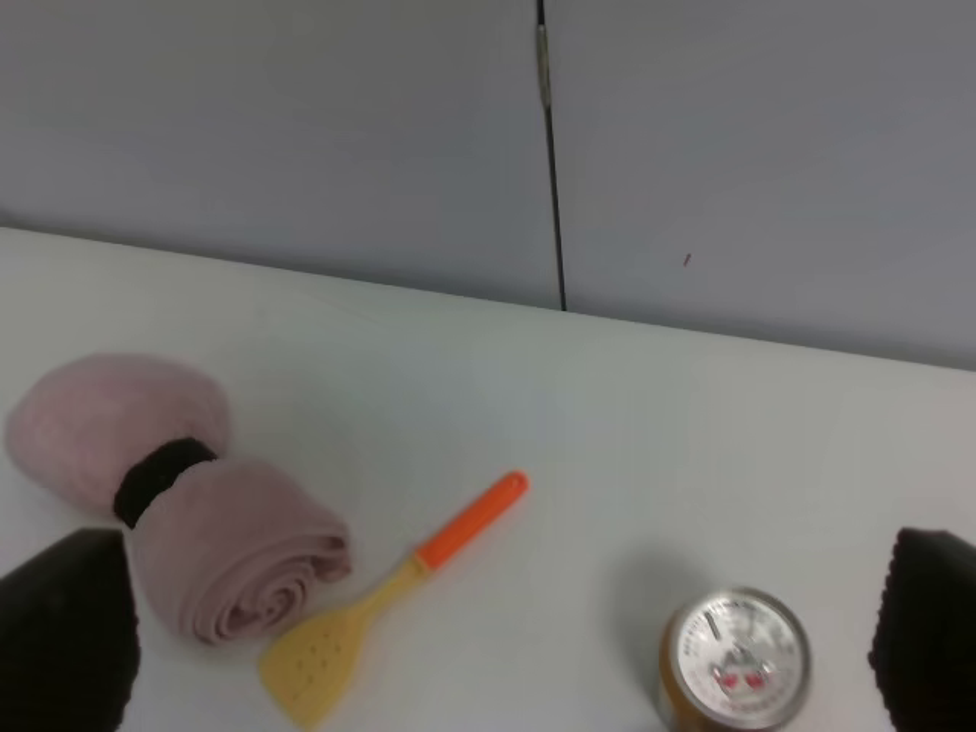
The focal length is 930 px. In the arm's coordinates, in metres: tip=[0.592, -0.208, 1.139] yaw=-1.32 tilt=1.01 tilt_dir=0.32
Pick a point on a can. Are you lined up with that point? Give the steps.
Can: at (737, 664)
Where the gripper would land if lowered straight down: below the image
Error right in the image ~ 0.079 m
Error up in the image ~ 0.078 m
Image right, in the arm's axes = (cos(yaw), sin(yaw)) = (cos(-1.32), sin(-1.32)) = (0.248, -0.969)
Image up, in the arm's axes = (-sin(yaw), cos(yaw)) = (0.969, 0.248)
Move = error right * image right + error up * image up = 0.079 * (0.248, -0.969) + 0.078 * (0.969, 0.248) = (0.095, -0.057) m
New position = tip + move = (0.592, -0.208) + (0.095, -0.057) = (0.687, -0.265) m
Distance to move = sqrt(0.095**2 + (-0.057)**2) = 0.111 m
Lined up (within 0.02 m)? 0.111 >= 0.02, so no
